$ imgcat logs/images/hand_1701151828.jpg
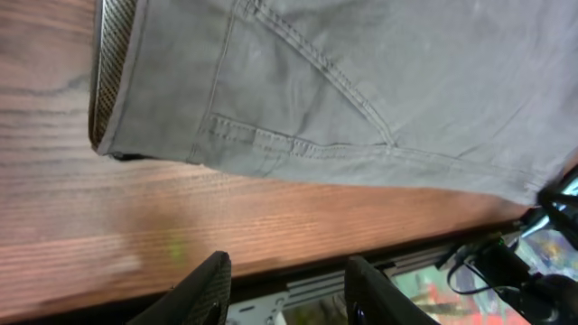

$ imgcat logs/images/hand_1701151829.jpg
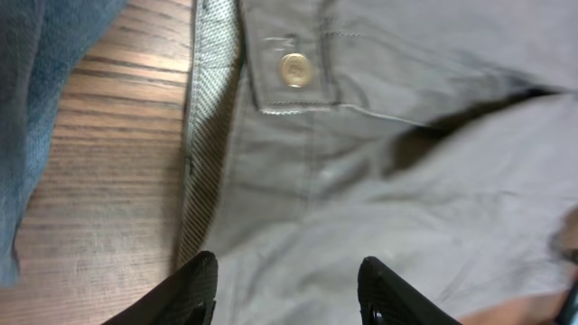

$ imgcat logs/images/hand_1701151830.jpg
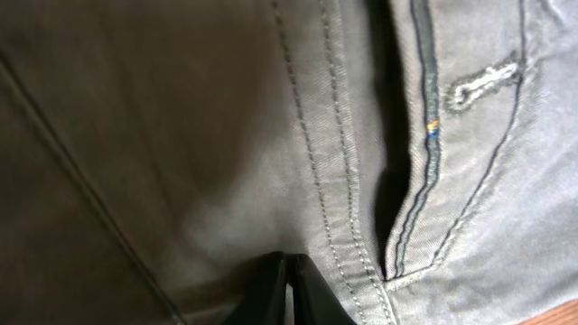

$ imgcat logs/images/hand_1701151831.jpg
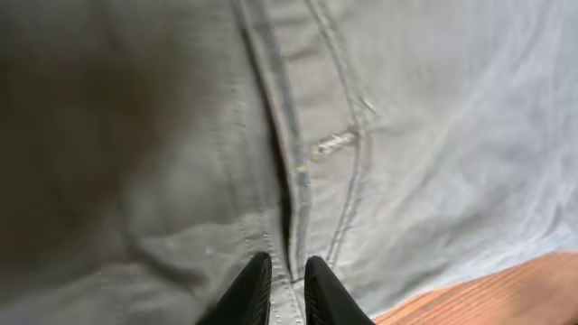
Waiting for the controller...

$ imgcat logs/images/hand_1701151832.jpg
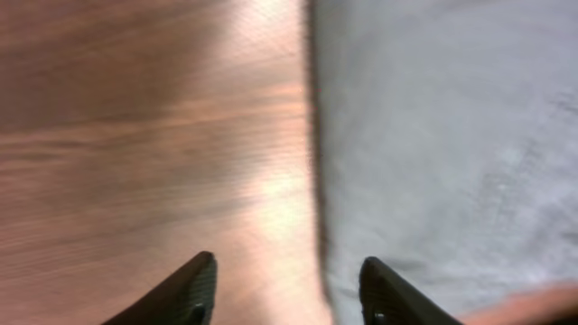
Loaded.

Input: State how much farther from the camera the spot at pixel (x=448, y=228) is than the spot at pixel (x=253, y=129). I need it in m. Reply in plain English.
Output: Approximately 0.090 m.
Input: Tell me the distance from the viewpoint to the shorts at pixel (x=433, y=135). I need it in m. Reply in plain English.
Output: 0.221 m from the camera.
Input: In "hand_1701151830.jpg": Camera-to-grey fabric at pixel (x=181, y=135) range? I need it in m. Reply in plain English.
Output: 0.077 m from the camera.
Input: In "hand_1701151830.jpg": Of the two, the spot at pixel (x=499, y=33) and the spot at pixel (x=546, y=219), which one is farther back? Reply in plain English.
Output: That would be the spot at pixel (x=546, y=219).
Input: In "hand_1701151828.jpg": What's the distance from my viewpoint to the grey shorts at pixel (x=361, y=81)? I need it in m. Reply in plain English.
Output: Close to 0.197 m.
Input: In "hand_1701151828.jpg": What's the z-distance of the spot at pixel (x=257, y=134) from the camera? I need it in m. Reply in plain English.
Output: Looks like 0.185 m.
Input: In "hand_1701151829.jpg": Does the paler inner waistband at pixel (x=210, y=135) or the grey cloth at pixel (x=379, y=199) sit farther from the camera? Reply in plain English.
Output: I'd go with the grey cloth.
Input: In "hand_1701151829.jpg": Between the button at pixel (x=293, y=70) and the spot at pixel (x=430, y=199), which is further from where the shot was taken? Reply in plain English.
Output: My answer is the spot at pixel (x=430, y=199).
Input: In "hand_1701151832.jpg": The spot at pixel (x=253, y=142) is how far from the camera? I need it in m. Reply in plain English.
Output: 0.189 m from the camera.
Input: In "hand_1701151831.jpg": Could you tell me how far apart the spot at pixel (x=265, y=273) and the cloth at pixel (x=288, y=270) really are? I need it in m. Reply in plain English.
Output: Around 0.074 m, point to point.
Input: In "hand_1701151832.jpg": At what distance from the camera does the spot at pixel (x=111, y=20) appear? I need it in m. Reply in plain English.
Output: I'd estimate 0.143 m.
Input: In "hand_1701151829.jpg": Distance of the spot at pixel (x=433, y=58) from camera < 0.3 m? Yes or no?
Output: yes
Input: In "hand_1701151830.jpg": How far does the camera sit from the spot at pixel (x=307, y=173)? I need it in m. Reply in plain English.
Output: 0.091 m from the camera.
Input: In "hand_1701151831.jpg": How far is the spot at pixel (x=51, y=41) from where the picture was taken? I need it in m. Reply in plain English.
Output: It's about 0.086 m away.
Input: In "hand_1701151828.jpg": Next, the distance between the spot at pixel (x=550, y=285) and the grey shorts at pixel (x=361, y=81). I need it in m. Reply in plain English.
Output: Estimated: 0.437 m.
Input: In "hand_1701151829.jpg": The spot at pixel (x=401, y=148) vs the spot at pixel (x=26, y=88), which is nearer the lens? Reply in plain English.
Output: The spot at pixel (x=26, y=88), it seems.
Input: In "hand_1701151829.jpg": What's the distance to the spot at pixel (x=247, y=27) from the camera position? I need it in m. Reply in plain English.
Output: It's about 0.133 m away.
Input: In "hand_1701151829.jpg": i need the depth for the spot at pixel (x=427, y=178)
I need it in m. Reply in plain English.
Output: I'd estimate 0.213 m.
